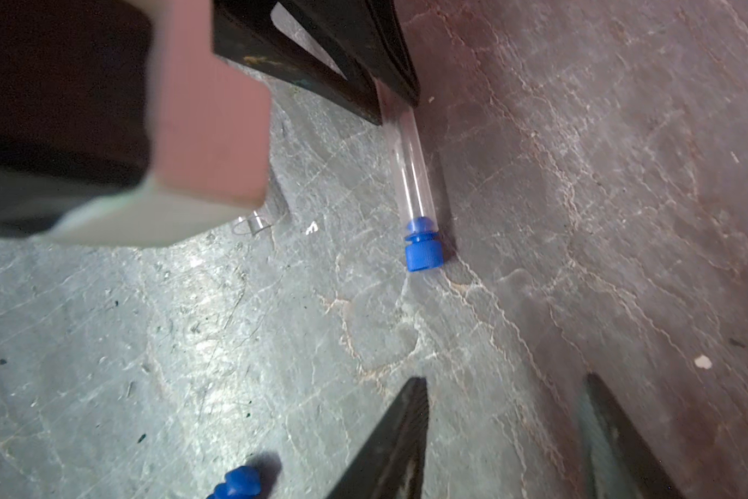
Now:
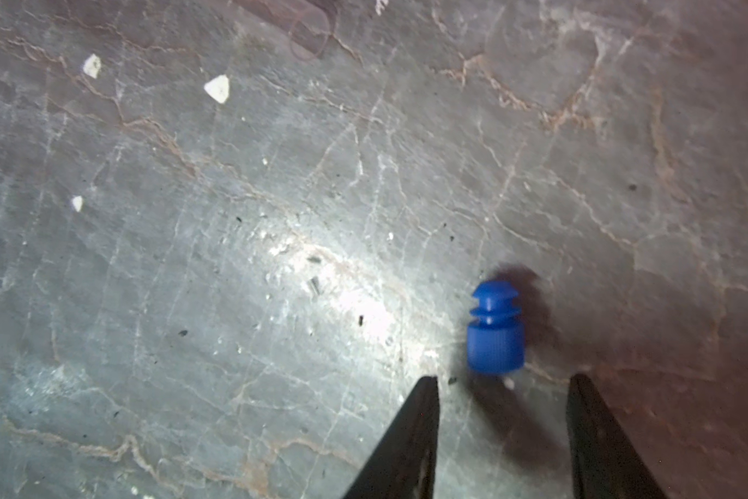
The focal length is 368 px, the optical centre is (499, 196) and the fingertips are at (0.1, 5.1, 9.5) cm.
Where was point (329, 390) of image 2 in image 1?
[73, 482]
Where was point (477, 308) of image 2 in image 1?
[221, 488]
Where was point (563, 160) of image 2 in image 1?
[353, 407]
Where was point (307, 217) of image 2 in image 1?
[164, 334]
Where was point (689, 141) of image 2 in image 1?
[433, 445]
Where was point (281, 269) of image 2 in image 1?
[115, 359]
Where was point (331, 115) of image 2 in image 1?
[232, 275]
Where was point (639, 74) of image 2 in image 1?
[429, 379]
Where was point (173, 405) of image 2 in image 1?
out of view
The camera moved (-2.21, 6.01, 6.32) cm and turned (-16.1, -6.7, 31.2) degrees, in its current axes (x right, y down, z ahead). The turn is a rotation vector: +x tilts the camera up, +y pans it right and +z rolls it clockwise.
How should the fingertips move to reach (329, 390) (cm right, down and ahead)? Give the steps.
In image 1: (73, 482)
Lens distortion: small
Without the rotation = (73, 482) rotated by (16.1, 6.7, -31.2) degrees = (352, 445)
Shift in y = 445 - 390 = 55 px
Pixels from centre = 445 - 196 = 249 px
Depth = (focal length · move down - pixels from centre · move ahead) / shift = (368 · 6.01 - 249 · 6.32) / 55 = (2211.68 - 1573.68) / 55 = 638 / 55 = 11.6 cm
Right of the camera ≈ -5.4 cm
Down from the camera ≈ 5.7 cm
Offset = (right, down, depth) - fingertips = (-5.4, 5.7, 11.6) - (0.1, 5.1, 9.5) = (-5.5, 0.6, 2.1) cm
Would closing now pinch that exact spot? no
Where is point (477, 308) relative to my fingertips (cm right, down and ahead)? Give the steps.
In image 1: (221, 488)
Lens distortion: small, but non-square pixels can throw off triangulation
Depth by eye ≈ 10.3 cm
Right of the camera ≈ -0.6 cm
Down from the camera ≈ 2.9 cm
Offset = (right, down, depth) - fingertips = (-0.6, 2.9, 10.3) - (0.1, 5.1, 9.5) = (-0.7, -2.2, 0.8) cm
Would closing now pinch that exact spot? no
